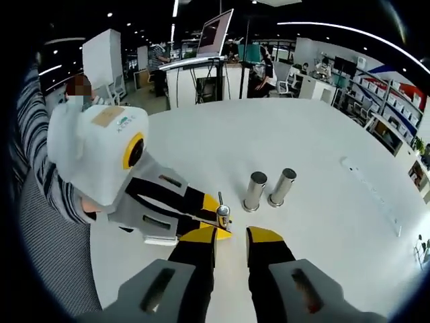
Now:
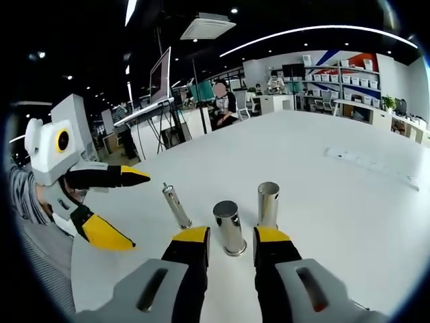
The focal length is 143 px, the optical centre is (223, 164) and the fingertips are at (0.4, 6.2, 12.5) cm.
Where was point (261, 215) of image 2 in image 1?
[276, 188]
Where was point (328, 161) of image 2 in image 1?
[340, 171]
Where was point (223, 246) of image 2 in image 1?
[242, 200]
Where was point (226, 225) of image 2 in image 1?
[256, 188]
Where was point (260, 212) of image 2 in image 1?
[276, 187]
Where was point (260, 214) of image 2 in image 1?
[276, 187]
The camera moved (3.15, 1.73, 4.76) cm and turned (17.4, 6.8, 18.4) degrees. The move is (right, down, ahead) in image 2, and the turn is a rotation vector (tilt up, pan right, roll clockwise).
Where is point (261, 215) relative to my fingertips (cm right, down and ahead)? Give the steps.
In image 1: (276, 188)
Lens distortion: too large to triangulate
Estimated depth ~ 13.2 cm
Right of the camera ~ 3.7 cm
Down from the camera ~ 5.1 cm
From the fingertips = (right, down, depth) - fingertips = (3.7, 5.1, 13.2) - (0.4, 6.2, 12.5) = (3.3, -1.1, 0.7) cm
Between the fingers? maybe
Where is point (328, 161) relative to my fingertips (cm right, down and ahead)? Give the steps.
In image 1: (340, 171)
Lens distortion: too large to triangulate
Estimated depth ~ 24.4 cm
Right of the camera ~ 22.4 cm
Down from the camera ~ -0.6 cm
From the fingertips = (right, down, depth) - fingertips = (22.4, -0.6, 24.4) - (0.4, 6.2, 12.5) = (22.0, -6.8, 11.9) cm
Between the fingers? no
